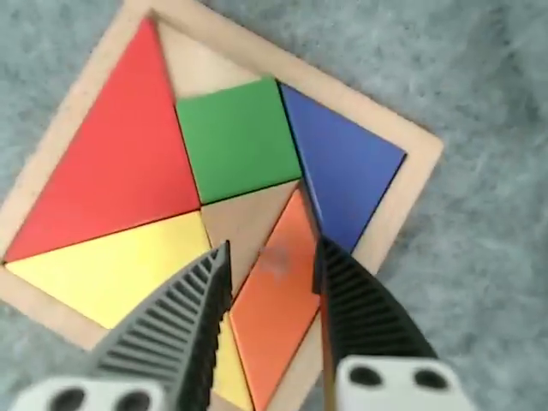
I'd like the distance from the camera to the red triangle at 120,163. [centimeters] Format: JSON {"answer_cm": 13}
Looking at this photo, is the orange parallelogram at 274,308 or the spot at 348,368 farther from where the picture was taken? Format: JSON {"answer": "orange parallelogram at 274,308"}
Measure how far the green square at 235,140 and the spot at 282,206 are from each other. [centimeters] Format: JSON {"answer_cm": 3}
How far is the green square at 235,140 from where the picture was taken? [centimeters] Format: JSON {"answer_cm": 13}
camera to the spot at 417,356 distance pls
[centimeters] Format: JSON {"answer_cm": 8}
